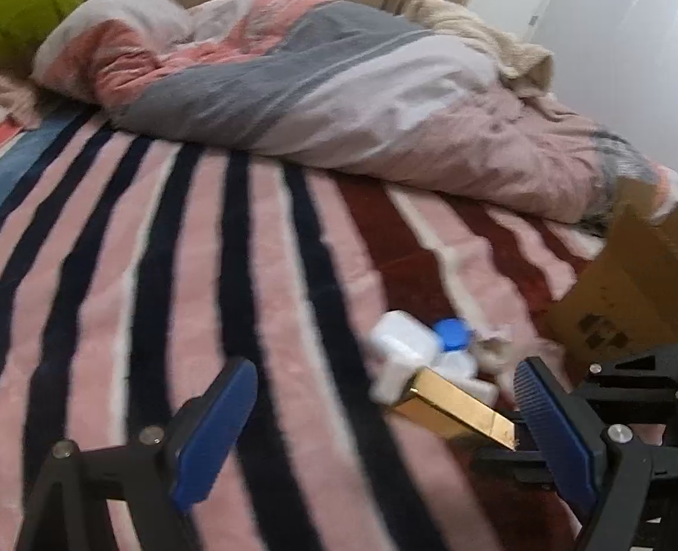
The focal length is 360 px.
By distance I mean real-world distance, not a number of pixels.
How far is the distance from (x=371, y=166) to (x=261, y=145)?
146mm

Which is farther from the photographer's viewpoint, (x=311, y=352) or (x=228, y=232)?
(x=228, y=232)

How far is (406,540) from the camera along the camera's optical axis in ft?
0.539

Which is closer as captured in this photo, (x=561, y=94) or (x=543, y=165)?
(x=543, y=165)

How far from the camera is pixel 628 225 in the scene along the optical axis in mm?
210

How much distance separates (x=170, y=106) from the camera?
0.391m

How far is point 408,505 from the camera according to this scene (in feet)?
0.596

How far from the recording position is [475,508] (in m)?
0.184

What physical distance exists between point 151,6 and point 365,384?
1.992ft

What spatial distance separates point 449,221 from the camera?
430 millimetres

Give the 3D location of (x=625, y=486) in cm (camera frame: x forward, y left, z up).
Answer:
(4.6, -5.7, -4.6)

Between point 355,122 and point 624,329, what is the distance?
0.376m

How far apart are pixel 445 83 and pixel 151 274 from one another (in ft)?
1.547

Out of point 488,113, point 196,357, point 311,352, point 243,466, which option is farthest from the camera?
point 488,113

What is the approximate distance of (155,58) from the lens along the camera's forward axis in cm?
39.9

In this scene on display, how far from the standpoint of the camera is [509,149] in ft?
1.524

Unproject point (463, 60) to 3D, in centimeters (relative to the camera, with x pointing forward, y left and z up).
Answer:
(50.0, -20.1, 36.7)

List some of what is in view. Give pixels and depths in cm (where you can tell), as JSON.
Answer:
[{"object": "green pillow", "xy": [24, 22]}, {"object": "bunched quilt", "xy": [329, 83], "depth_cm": 40.6}, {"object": "cardboard box", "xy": [632, 287], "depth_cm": 23.0}]
